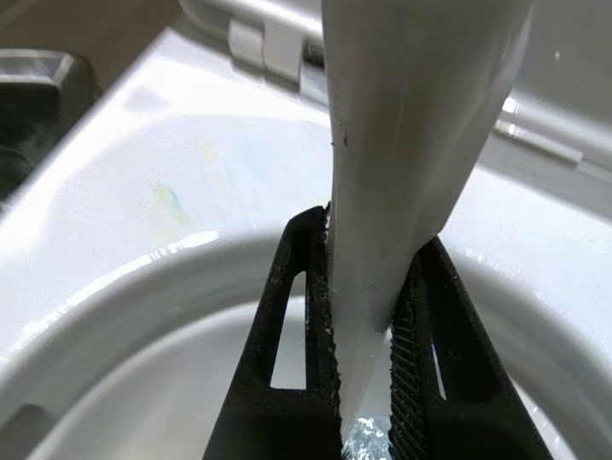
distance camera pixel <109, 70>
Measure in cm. 69.8 centimeters
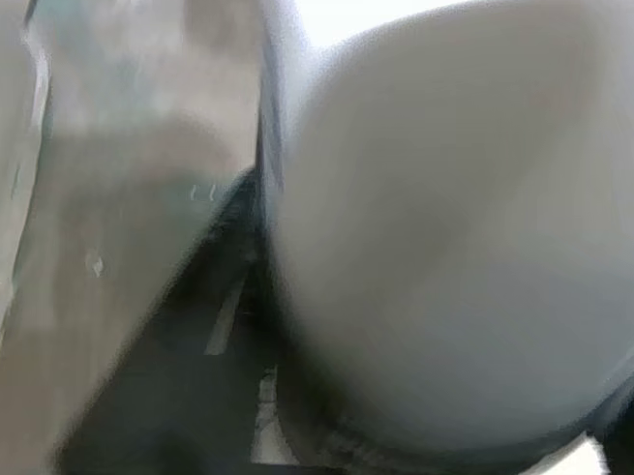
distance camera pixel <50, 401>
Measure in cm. 23.1 centimeters
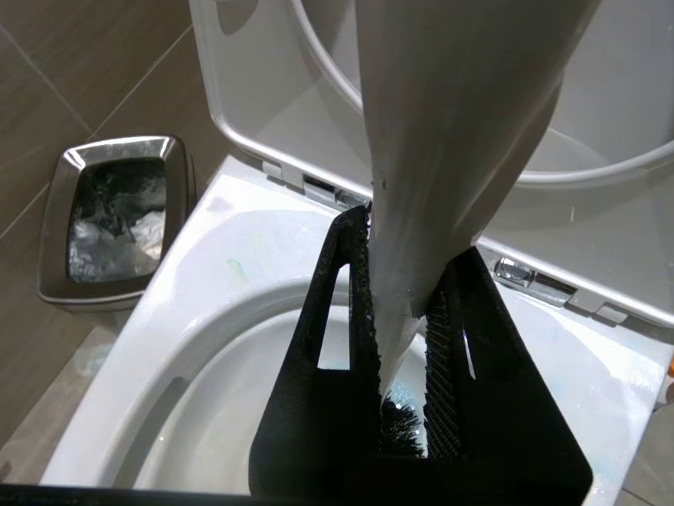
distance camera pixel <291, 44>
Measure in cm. 30.8 centimeters
